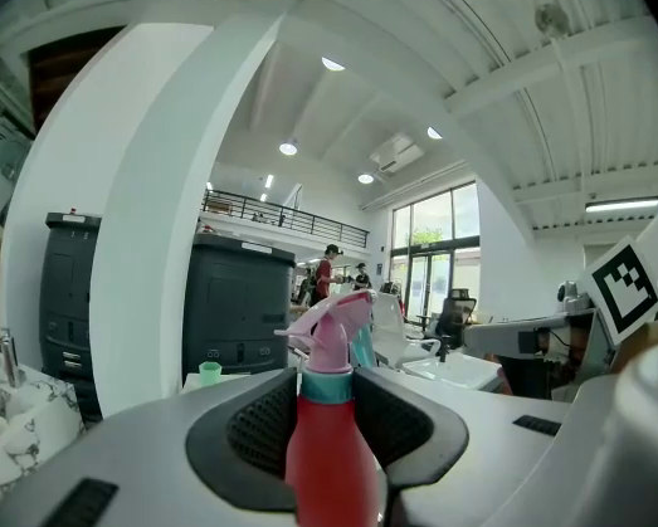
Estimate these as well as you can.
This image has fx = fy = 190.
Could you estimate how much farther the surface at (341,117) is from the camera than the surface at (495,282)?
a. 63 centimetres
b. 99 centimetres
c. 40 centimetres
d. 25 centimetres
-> b. 99 centimetres
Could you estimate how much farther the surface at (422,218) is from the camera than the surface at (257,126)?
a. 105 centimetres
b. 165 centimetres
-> a. 105 centimetres
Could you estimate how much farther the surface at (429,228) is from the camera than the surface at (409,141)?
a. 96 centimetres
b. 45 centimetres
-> a. 96 centimetres
